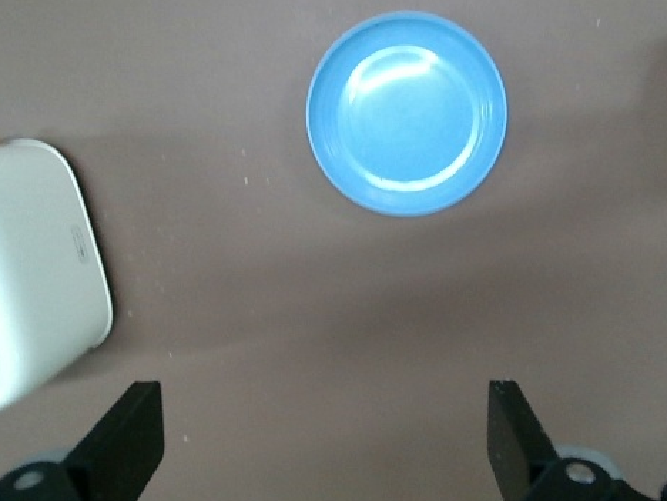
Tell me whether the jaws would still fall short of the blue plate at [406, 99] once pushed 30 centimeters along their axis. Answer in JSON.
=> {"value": true}
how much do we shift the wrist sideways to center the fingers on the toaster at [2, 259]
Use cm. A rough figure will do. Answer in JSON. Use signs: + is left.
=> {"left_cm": 28}
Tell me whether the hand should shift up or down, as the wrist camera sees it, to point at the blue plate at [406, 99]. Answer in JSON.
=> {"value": "up"}
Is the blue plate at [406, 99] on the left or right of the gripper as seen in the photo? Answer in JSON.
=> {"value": "right"}
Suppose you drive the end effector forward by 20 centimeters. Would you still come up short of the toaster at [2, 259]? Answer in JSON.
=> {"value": true}
